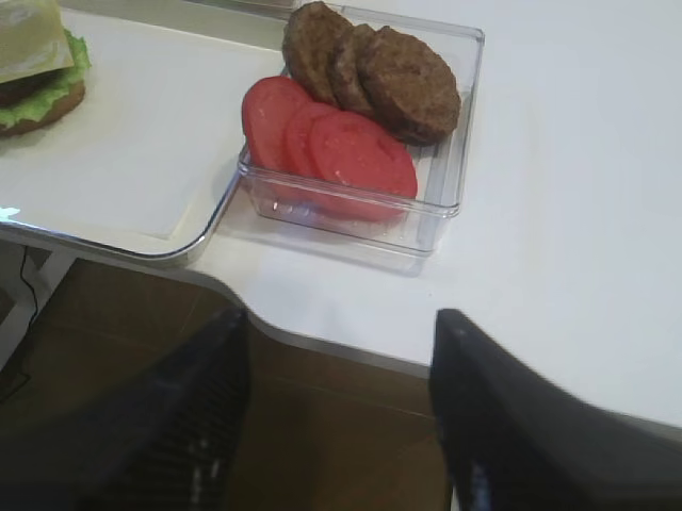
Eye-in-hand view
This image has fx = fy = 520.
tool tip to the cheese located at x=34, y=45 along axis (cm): 27
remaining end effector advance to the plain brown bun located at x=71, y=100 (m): 0.28
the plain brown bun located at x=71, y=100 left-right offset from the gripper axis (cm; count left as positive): 19
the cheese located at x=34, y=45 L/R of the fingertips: left
